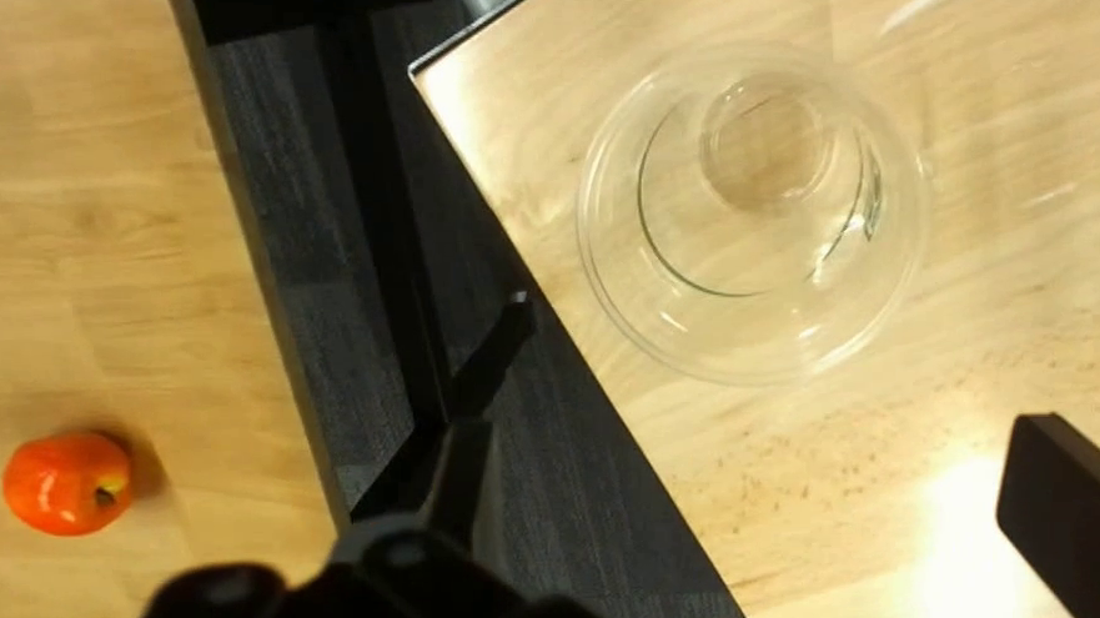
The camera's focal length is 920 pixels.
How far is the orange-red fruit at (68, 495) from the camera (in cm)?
66.0
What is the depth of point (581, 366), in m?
1.398
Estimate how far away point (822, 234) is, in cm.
35.7
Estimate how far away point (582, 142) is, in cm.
36.0
